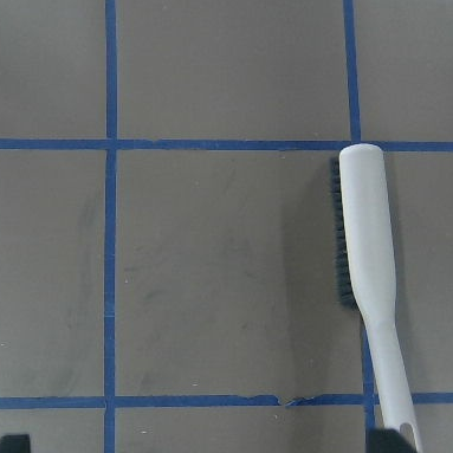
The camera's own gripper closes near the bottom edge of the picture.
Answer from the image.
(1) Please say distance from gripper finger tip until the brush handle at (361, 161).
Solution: 37.8 cm
